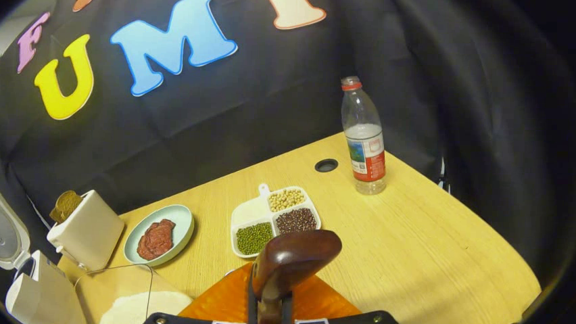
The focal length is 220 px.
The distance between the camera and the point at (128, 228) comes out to 48.9 centimeters.
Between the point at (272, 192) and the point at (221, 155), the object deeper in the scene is the point at (221, 155).
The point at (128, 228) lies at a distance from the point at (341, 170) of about 62.1 centimeters.
